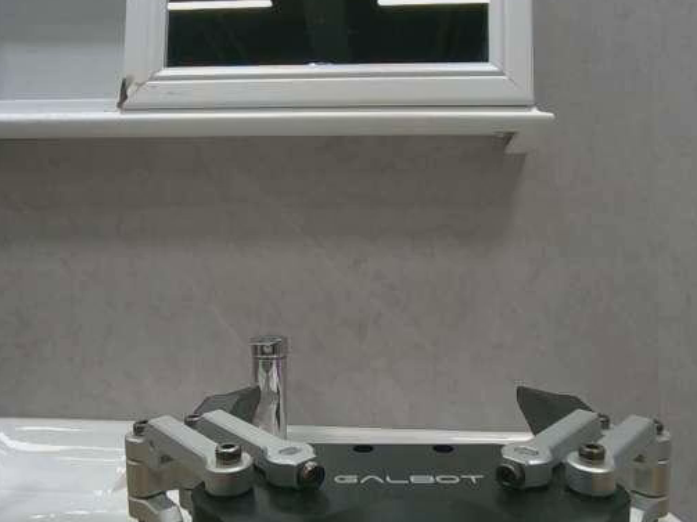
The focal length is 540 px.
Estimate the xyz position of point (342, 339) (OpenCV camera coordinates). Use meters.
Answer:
(-0.007, 0.104, 0.708)

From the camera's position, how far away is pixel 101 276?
0.744 metres

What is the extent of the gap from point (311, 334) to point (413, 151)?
277mm

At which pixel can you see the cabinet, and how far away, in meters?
(22,42), 0.787 meters

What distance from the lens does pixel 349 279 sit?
28.09 inches

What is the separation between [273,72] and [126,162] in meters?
0.264

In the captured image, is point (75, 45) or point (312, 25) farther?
point (75, 45)

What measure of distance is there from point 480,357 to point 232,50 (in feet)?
1.612

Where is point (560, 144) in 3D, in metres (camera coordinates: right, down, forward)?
(0.278, -0.153, 0.705)

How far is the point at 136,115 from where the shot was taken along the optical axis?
0.636 meters

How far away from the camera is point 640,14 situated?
2.328 ft

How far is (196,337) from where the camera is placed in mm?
725

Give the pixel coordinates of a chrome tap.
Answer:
[269, 380]

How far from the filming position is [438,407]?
690mm

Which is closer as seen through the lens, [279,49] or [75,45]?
[279,49]

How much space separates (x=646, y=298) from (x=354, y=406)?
40.1cm

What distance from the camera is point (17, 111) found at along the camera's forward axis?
655mm

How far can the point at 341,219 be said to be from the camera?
721mm
